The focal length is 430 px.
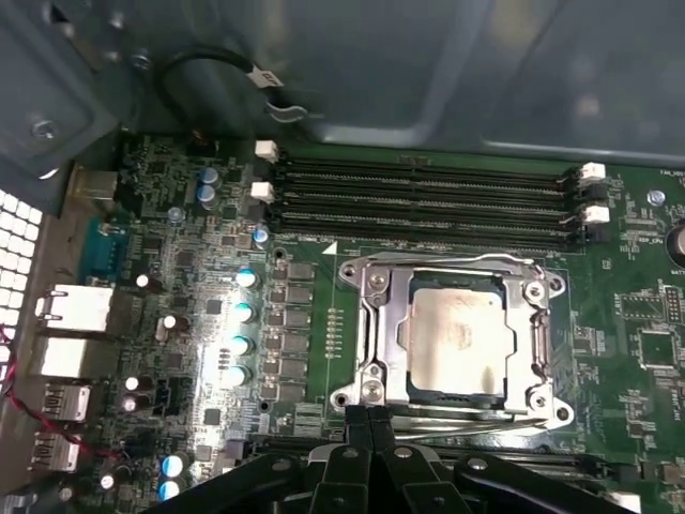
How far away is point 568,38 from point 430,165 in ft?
0.255

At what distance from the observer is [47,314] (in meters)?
0.156

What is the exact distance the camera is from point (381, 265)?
0.190m

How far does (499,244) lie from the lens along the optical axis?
7.67 inches

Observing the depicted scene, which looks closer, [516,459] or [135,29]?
[135,29]

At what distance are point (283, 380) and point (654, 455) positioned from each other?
15.9cm

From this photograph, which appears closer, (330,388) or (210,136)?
(330,388)

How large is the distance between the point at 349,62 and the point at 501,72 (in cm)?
5.6

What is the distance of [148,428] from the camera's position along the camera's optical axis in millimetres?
174

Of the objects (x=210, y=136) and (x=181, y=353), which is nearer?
(x=181, y=353)

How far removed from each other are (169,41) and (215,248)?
85 mm

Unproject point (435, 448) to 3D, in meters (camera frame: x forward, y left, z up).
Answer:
(0.174, -0.039, -0.077)

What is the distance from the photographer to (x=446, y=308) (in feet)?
0.595

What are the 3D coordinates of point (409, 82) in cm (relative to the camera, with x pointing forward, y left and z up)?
(16.6, -2.7, 7.0)

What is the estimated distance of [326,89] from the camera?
0.175 metres

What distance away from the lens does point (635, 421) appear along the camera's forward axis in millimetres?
180

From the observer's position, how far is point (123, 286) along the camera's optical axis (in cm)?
18.7

